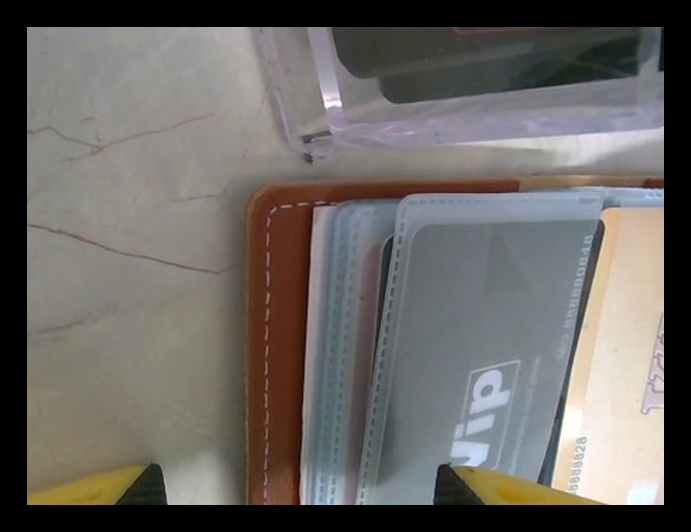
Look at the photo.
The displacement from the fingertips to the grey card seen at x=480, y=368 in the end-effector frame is 35 mm to the right, 12 mm up and 20 mm forward.
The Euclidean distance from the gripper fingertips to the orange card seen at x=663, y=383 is 102 mm.
